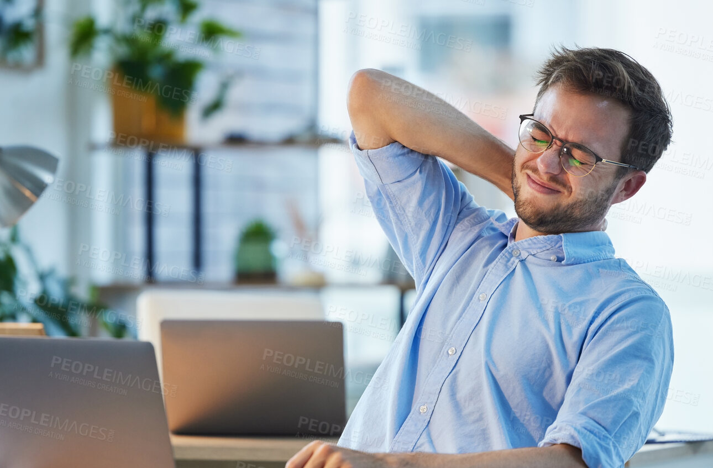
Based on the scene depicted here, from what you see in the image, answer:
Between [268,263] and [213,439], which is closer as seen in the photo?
[213,439]

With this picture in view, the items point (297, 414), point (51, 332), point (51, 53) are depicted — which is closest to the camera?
point (297, 414)

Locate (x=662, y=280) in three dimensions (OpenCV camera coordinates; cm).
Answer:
(121, 18, 427)

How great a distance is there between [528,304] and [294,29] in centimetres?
345

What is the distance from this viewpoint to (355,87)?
2010 mm

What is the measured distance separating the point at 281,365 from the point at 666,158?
2555 millimetres

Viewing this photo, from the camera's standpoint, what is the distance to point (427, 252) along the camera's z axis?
201cm

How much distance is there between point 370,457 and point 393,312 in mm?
3574

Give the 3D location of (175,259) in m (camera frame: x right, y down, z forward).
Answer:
(-0.80, 0.11, 4.75)

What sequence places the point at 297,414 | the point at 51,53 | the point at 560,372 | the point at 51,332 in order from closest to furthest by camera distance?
the point at 560,372 → the point at 297,414 → the point at 51,332 → the point at 51,53

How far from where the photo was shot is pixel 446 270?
6.34ft

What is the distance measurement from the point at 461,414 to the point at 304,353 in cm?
49

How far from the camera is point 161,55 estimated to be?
4.25 m

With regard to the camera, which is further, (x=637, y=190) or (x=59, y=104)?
(x=59, y=104)

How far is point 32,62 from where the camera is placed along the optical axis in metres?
4.30

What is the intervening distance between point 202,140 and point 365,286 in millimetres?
987

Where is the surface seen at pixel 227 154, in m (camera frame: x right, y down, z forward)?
(-0.57, -0.35, 4.78)

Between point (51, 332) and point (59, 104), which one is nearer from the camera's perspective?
point (51, 332)

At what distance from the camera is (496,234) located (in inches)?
77.3

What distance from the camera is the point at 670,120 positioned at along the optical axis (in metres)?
1.86

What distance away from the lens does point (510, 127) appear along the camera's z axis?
4.96 m

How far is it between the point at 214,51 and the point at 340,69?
0.77 m

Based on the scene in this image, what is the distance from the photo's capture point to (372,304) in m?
5.01
